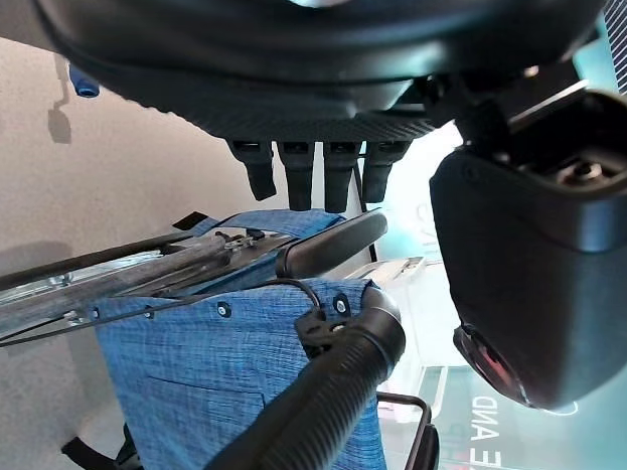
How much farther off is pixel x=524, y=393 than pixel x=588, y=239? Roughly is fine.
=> Just about 3 cm.
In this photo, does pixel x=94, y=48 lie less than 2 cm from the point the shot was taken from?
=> no
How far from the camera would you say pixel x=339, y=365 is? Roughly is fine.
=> It's about 6 cm away.
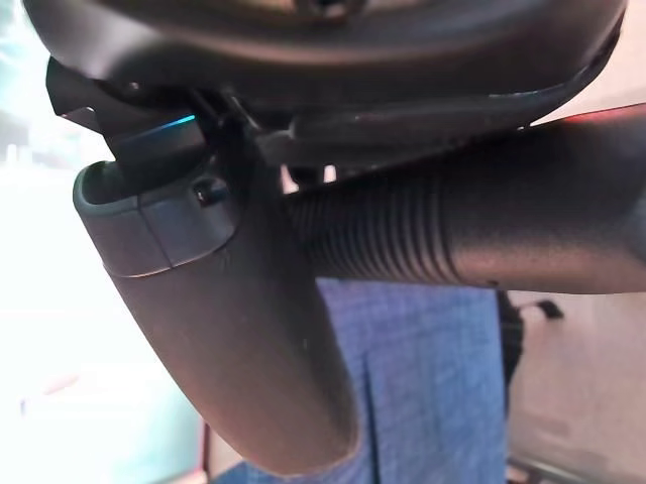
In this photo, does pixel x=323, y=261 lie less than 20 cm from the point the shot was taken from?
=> yes
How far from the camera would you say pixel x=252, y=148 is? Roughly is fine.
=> It's about 6 cm away.
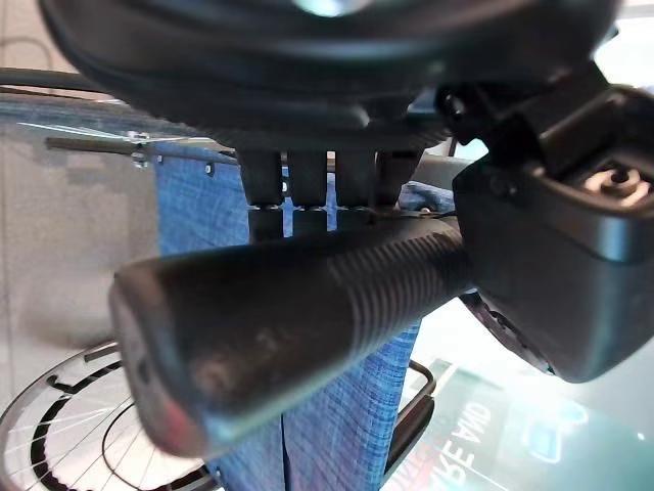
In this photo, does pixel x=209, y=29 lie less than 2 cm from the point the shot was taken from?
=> no
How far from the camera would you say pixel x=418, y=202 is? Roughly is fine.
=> It's about 13 cm away.
